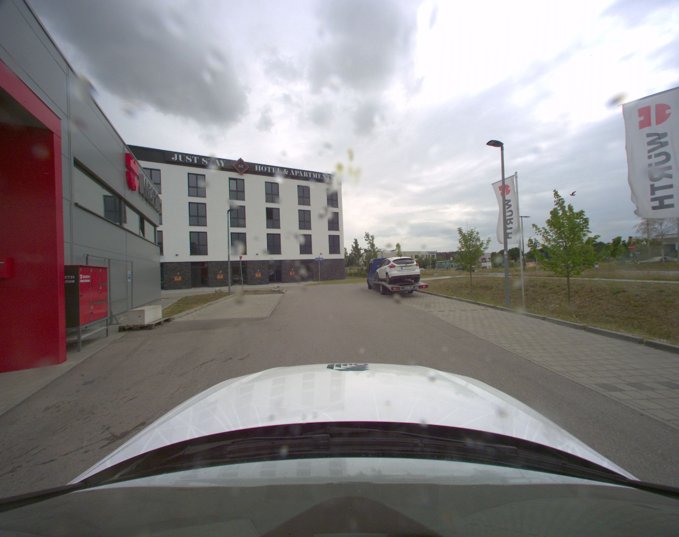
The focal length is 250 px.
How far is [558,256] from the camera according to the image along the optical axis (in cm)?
1082

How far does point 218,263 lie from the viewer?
28.6m

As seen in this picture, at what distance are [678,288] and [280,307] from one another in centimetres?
1597

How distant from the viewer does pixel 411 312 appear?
866 cm

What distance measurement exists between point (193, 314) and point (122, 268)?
301 cm

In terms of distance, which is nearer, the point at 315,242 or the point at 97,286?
the point at 97,286

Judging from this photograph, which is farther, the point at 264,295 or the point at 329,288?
the point at 329,288

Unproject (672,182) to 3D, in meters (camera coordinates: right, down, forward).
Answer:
(9.95, -2.52, 7.69)

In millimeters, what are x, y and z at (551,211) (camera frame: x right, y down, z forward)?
(8547, -2241, 10502)

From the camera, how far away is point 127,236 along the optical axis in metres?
9.87

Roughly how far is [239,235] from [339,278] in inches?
542

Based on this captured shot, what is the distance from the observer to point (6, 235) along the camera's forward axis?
13.6 feet

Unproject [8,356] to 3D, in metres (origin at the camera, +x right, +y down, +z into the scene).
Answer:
(-5.41, 1.42, 4.09)

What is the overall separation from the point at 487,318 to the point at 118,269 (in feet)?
40.4

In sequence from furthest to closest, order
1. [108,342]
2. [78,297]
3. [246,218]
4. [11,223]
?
1. [246,218]
2. [108,342]
3. [78,297]
4. [11,223]

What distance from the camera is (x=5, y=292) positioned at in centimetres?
414

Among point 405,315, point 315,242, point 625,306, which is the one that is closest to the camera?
point 405,315

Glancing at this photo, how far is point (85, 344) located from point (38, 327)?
1.60m

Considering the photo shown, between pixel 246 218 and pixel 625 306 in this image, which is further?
pixel 246 218

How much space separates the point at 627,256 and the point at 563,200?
58.6 m

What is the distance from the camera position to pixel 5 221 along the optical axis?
164 inches

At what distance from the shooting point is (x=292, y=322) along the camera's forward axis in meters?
7.47

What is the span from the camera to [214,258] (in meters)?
28.4
